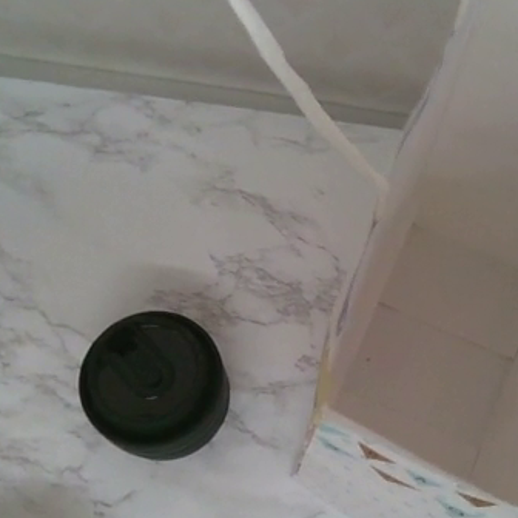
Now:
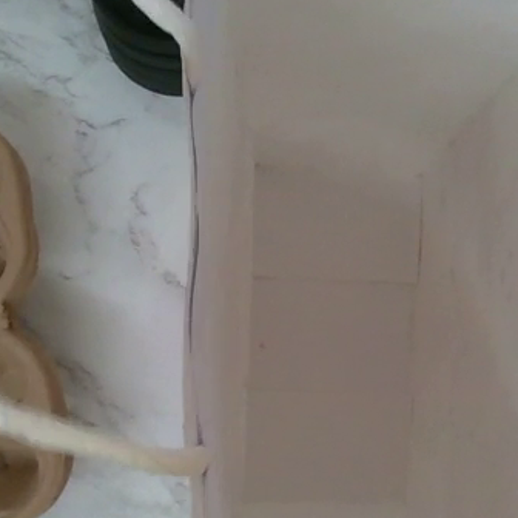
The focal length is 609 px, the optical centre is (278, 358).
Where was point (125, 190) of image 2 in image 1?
out of view
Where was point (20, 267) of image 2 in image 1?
out of view
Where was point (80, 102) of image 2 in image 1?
[94, 485]
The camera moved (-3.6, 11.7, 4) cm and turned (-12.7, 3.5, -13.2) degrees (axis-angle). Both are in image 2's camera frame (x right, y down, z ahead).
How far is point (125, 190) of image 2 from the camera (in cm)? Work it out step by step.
Match in image 1: out of view, so can't triangulate
Estimated depth ≈ 36.5 cm
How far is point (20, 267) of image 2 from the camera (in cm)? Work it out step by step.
Match in image 1: out of view, so can't triangulate
Estimated depth ≈ 30.0 cm
